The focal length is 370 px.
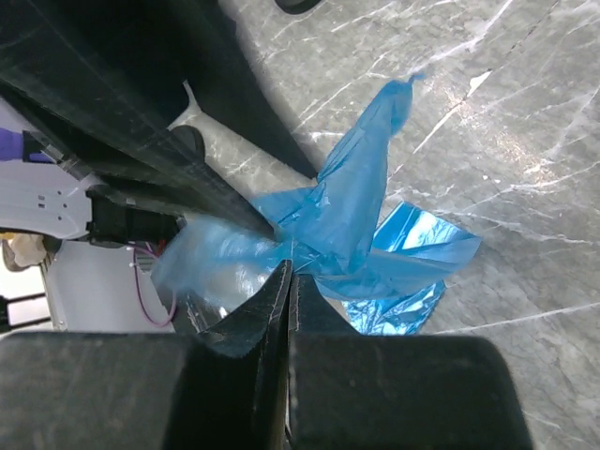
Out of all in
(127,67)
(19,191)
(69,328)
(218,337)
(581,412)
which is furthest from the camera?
(69,328)

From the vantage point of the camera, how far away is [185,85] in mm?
166

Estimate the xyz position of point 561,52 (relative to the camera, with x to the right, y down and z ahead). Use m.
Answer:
(0.211, -0.141, 0.303)

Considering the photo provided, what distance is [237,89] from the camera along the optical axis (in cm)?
13.4

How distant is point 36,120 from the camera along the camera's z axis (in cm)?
11.7

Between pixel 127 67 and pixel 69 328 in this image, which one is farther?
pixel 69 328

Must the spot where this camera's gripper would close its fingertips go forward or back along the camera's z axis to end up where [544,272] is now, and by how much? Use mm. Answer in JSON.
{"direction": "forward", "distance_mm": 150}

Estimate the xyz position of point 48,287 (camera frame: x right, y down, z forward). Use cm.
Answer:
(-69.2, 17.2, 97.6)

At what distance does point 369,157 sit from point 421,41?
0.948 ft

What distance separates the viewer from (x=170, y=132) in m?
0.118

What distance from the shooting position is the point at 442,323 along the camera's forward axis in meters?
0.346

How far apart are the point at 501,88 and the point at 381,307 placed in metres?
0.238

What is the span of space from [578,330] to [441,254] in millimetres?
120

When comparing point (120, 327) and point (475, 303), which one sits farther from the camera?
point (120, 327)

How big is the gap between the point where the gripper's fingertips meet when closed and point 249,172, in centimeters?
39.4

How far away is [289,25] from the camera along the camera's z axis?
0.496 meters

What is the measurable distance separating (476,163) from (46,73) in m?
0.331

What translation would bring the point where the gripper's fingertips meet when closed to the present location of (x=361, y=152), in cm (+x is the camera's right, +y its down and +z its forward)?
(2.8, -4.8, 0.5)

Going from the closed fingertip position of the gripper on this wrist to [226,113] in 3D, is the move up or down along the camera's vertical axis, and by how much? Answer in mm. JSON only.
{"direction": "up", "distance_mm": 65}

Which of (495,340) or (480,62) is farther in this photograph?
(480,62)

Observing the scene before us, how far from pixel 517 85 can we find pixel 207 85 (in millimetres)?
291

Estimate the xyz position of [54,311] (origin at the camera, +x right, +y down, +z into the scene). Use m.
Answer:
(-0.646, 0.227, 0.935)

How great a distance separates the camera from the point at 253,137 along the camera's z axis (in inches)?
6.17

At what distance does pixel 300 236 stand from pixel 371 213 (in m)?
0.032

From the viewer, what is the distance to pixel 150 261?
0.664 meters

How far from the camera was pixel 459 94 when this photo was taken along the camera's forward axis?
1.153ft

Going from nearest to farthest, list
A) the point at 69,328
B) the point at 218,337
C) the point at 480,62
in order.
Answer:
the point at 218,337 → the point at 480,62 → the point at 69,328
